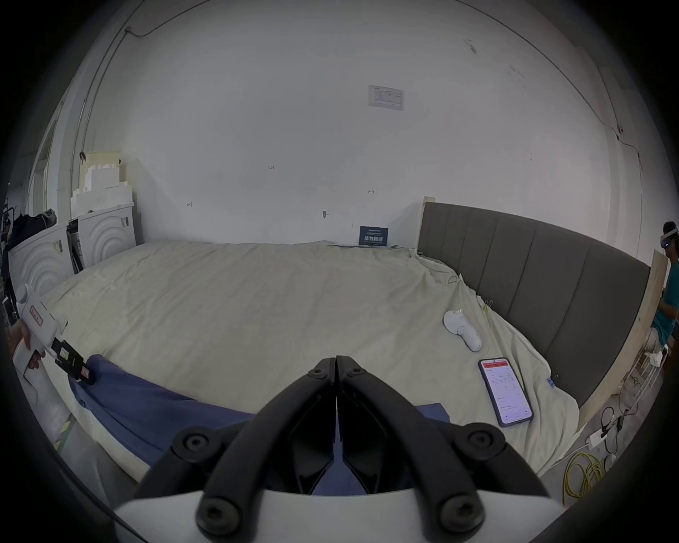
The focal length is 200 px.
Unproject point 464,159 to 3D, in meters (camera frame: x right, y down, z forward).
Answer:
(0.820, -0.738, 1.026)

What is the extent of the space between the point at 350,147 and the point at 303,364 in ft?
3.735

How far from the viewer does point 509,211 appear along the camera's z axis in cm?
114.0

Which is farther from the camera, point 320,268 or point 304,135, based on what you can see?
point 304,135

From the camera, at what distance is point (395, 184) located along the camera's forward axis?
1.105 meters

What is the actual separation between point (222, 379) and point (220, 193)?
1.220 metres

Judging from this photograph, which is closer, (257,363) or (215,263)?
(257,363)

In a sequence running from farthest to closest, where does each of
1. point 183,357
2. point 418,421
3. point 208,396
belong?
point 183,357, point 208,396, point 418,421

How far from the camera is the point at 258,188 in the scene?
1102 mm

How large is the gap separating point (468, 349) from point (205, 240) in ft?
5.048

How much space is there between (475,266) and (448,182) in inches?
31.27

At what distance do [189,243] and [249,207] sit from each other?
1.578 feet

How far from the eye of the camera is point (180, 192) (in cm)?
107.3

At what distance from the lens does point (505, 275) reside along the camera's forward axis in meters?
0.431

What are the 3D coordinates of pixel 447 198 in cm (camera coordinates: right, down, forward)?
(69.3, -47.4, 112.3)

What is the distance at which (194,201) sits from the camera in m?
1.105

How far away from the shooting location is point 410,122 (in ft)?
3.151

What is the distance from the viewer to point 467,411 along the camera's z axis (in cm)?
23.3

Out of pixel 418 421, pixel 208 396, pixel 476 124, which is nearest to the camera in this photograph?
pixel 418 421

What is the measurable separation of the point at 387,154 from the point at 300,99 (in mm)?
637

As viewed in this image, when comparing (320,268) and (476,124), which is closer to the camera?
(320,268)

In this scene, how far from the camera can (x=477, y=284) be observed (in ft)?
1.821

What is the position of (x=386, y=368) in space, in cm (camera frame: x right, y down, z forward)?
(8.6, 17.7, 33.7)
